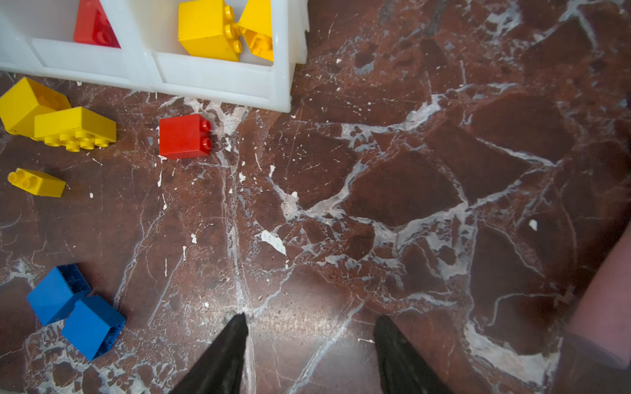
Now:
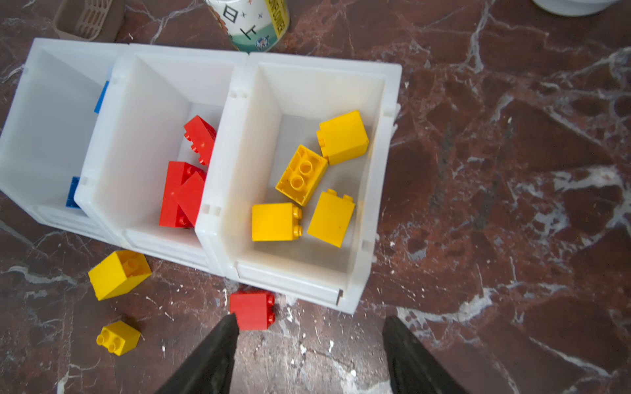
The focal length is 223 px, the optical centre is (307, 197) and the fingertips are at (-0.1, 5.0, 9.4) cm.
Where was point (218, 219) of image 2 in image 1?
out of view
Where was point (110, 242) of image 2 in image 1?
[20, 68]
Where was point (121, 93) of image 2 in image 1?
out of view
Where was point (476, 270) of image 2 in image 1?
[425, 78]
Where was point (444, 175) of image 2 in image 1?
out of view
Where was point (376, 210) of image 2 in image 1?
out of view
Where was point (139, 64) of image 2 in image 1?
out of view
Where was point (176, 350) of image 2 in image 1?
[105, 195]
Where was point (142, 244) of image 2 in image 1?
[53, 61]
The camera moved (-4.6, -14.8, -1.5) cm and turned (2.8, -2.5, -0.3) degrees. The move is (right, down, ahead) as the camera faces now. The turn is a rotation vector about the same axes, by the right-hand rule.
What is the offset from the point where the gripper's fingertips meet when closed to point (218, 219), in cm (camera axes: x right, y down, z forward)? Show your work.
In image 1: out of view, so can't triangulate
Depth by eye ≈ 16.7 cm
Right of the camera ≈ -6.7 cm
Down from the camera ≈ 1.5 cm
Offset = (right, down, depth) - fingertips = (-6.7, 1.5, 16.7) - (-0.1, 5.0, 9.4) = (-6.6, -3.5, 7.3) cm
Is that point where the fingertips would close? no
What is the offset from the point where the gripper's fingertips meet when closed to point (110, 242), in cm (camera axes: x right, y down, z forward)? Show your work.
In image 1: (20, 68)
Lens distortion: small
Without the rotation = (20, 68) rotated by (-2.8, 2.5, 0.3) degrees = (52, 87)
Shift in y = 87 - 242 = -155 px
Pixels from centre = 87 - 197 = -110 px
Depth = (focal length * move down - pixels from centre * move ahead) / shift = (223 * (-14.8) - (-110) * (-1.5)) / (-155) = (-3300.4 - 165) / (-155) = -3465.4 / (-155) = 22.4 cm
Right of the camera ≈ -19.8 cm
Down from the camera ≈ 4.2 cm
Offset = (right, down, depth) - fingertips = (-19.8, 4.2, 22.4) - (-0.1, 5.0, 9.4) = (-19.7, -0.8, 13.0) cm
Is that point where the fingertips would close? no
